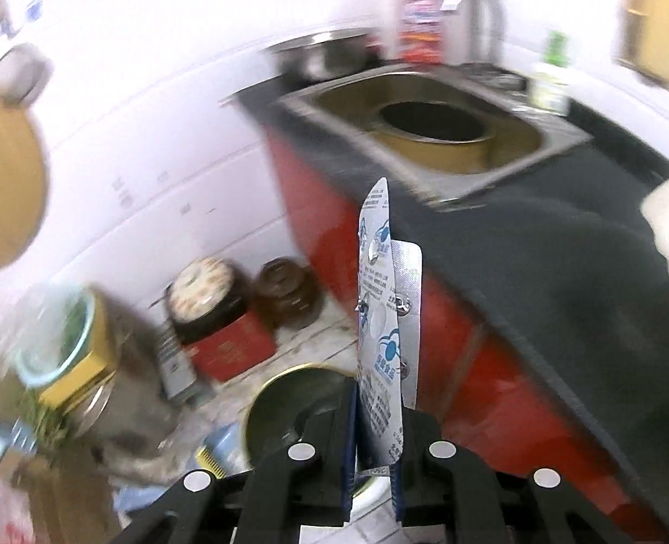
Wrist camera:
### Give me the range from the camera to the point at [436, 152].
52.5 centimetres

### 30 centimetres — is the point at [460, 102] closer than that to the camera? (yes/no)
no

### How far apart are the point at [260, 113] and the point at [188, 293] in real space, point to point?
54.9 centimetres

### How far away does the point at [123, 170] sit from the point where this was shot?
73.7 centimetres

